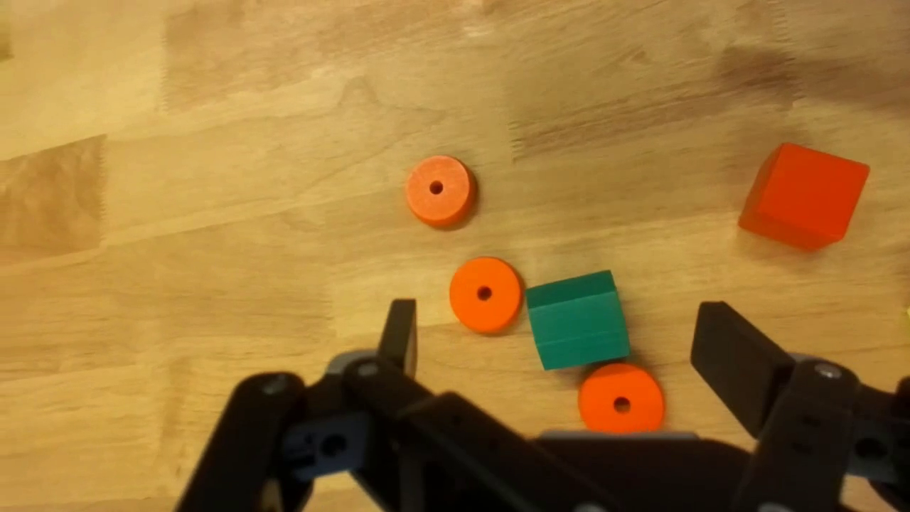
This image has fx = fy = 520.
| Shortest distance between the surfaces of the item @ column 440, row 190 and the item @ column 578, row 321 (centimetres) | 5.5 |
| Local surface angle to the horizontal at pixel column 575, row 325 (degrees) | 10 |
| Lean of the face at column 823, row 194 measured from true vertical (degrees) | 89 |
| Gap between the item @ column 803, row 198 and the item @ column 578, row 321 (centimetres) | 6.0 |
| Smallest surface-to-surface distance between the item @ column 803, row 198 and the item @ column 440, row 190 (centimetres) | 12.1 |
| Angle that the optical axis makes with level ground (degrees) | 73 |
